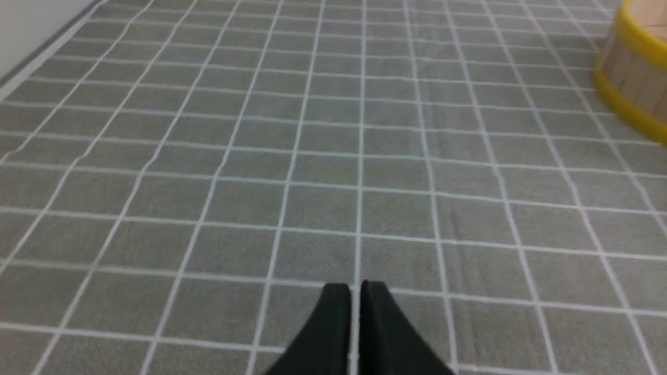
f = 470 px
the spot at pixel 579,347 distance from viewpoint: 0.241 m.
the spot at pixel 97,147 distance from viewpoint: 0.347 m.
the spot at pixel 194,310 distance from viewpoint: 0.248 m.
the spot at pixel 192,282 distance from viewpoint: 0.261 m.
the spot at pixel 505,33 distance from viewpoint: 0.523 m.
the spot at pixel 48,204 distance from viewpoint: 0.302 m.
